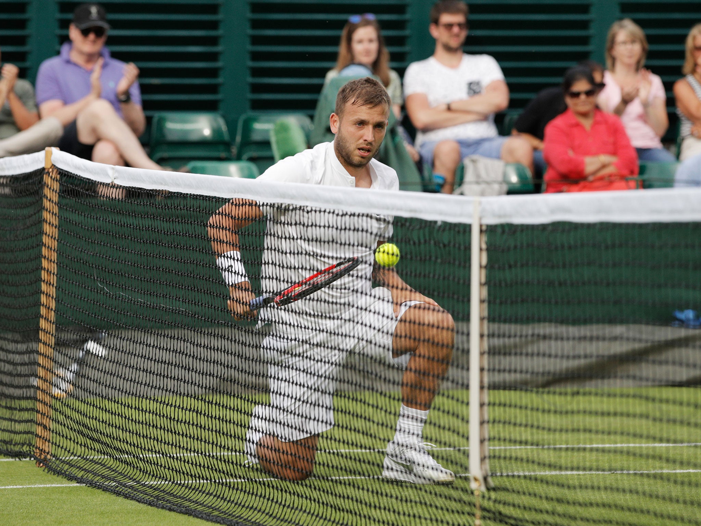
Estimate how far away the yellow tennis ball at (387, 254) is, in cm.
797.7
